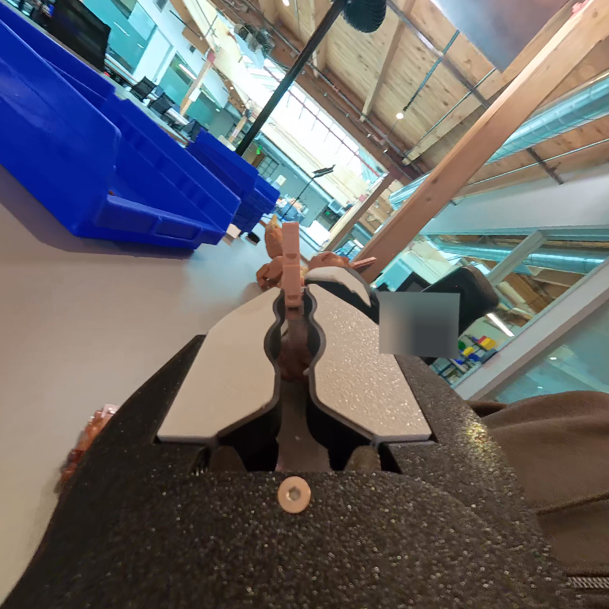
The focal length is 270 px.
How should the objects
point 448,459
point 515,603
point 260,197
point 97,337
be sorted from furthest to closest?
point 260,197 → point 97,337 → point 448,459 → point 515,603

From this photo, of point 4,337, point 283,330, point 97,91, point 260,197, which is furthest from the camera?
point 260,197

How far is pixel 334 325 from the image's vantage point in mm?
99

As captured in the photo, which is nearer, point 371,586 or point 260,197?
point 371,586

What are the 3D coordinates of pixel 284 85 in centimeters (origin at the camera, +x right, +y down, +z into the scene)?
(-10.3, -112.1, 141.6)

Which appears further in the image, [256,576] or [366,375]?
[366,375]

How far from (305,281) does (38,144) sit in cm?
26.3

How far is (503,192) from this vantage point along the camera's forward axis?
153.94 inches

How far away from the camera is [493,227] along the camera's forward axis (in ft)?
11.464

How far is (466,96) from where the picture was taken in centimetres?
331.7

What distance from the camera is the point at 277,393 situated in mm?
73

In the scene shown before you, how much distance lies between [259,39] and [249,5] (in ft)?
1.585

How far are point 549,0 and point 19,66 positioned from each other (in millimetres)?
2616

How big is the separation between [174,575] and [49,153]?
1.044ft

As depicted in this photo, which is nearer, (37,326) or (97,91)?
(37,326)

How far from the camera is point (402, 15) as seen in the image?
2789 mm

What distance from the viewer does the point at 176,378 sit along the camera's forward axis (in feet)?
0.252

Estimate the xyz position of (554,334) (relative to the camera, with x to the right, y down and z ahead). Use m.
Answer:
(1.675, 0.204, 1.874)

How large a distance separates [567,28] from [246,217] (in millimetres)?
1986

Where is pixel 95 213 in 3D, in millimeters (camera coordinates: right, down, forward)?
(-173, -75, 222)

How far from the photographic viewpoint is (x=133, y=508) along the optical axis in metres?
0.050

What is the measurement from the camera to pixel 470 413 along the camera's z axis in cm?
6.9

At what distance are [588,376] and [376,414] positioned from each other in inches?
90.77
